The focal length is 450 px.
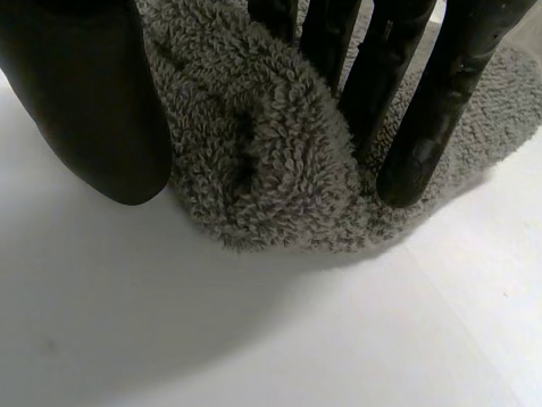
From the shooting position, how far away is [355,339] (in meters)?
0.126

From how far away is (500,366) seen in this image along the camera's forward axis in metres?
0.150

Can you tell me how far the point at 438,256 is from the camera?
17.0cm

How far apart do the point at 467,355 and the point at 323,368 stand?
0.190 feet

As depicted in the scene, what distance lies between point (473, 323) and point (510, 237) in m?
0.079

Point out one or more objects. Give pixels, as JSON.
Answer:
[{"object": "table", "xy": [243, 376]}, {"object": "towel", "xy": [267, 160]}]

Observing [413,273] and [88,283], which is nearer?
[88,283]

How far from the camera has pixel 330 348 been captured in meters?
0.121

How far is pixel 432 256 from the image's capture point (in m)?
0.168

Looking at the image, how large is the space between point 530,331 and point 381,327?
0.261ft

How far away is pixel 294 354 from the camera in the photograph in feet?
0.381

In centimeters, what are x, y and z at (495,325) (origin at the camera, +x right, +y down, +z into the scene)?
(8.2, 4.5, 16.3)

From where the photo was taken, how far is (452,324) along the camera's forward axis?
5.91 inches

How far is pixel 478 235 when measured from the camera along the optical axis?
0.650 ft

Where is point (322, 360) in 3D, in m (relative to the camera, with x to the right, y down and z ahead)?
(0.013, 0.042, 0.118)
